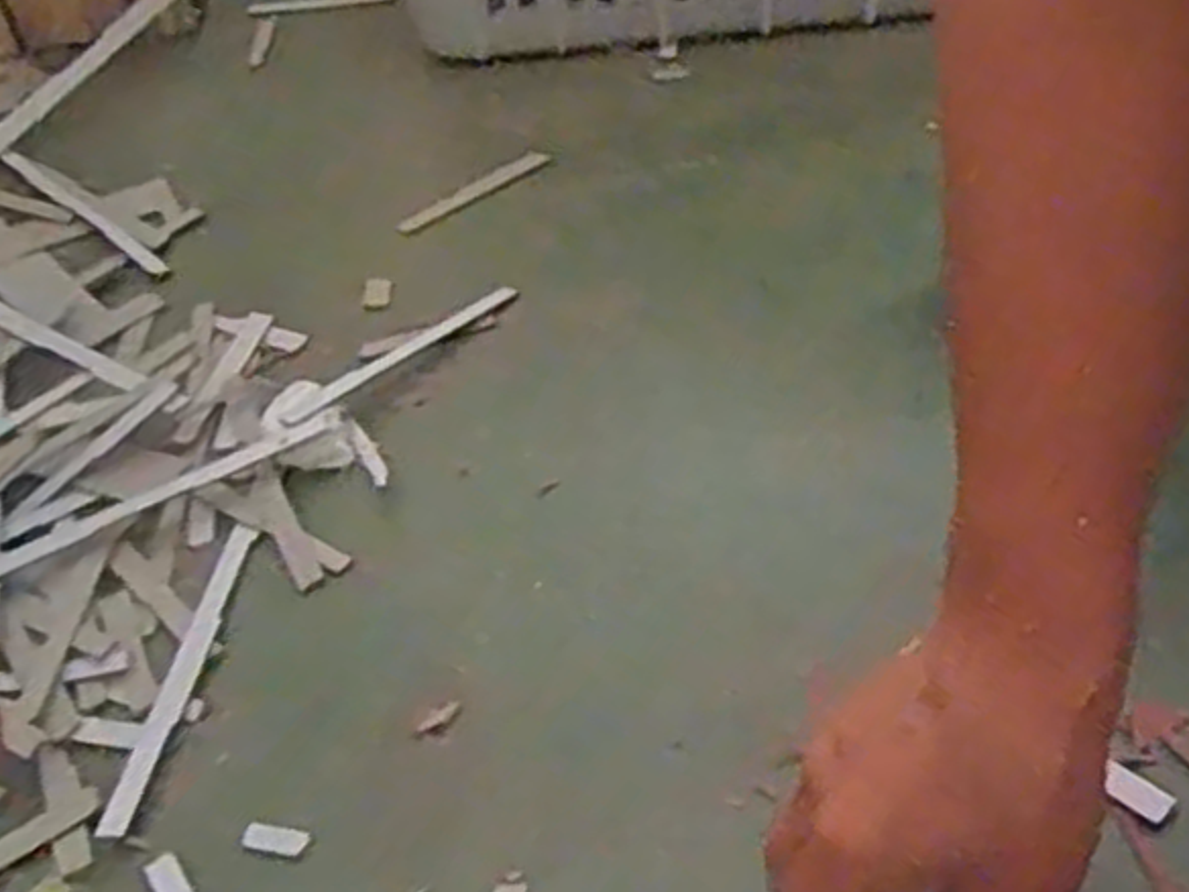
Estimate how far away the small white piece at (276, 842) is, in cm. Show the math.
Endpoints: (241, 835), (309, 846)
Actual span ≈ 2.3 cm
Span in pixels = √((309 - 241)² + (846 - 835)²) = 69 px
Focal length ≈ 1310 px
Distance = focal length · actual span / span in pixels = 1310 · 2.3 / 69 = 43.7 cm
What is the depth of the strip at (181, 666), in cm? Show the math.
Endpoints: (248, 527), (108, 839)
Actual span ≈ 12.8 cm
Span in pixels = √((248 - 108)² + (839 - 527)²) = 342 px
Distance = focal length · actual span / span in pixels = 1310 · 12.8 / 342 = 49.0 cm
